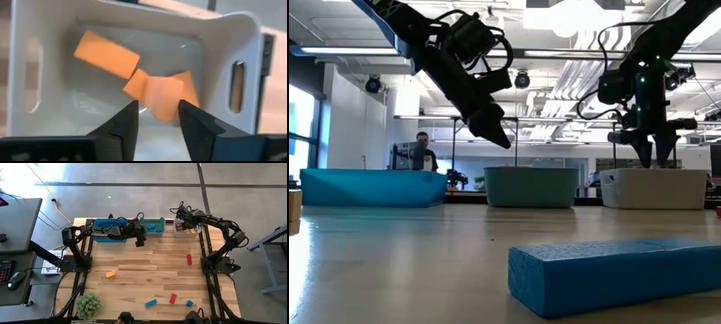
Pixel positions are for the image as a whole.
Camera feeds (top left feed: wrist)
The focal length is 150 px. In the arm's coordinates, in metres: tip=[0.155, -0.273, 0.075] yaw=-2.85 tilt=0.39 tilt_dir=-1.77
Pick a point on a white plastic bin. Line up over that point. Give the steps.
White plastic bin: pixel (22, 67)
Where the gripper would land: (160, 105)
Gap right in the picture: about -0.097 m
Gap up in the picture: about 0.028 m
Picture right, in the arm's axes = (cos(yaw), sin(yaw)) = (cos(-2.85), sin(-2.85)) = (-0.958, -0.287)
Picture up, in the arm's axes = (-sin(yaw), cos(yaw)) = (0.287, -0.958)
Move = gap right * picture right + gap up * picture up = -0.097 * (-0.958, -0.287) + 0.028 * (0.287, -0.958) = (0.101, 0.001) m
New position = tip + move = (0.155, -0.273) + (0.101, 0.001) = (0.256, -0.272) m
Length of the move = sqrt(0.101^2 + 0.001^2) = 0.101 m
Lined up before moving (within 0.02 m)? 0.101 >= 0.02, so no
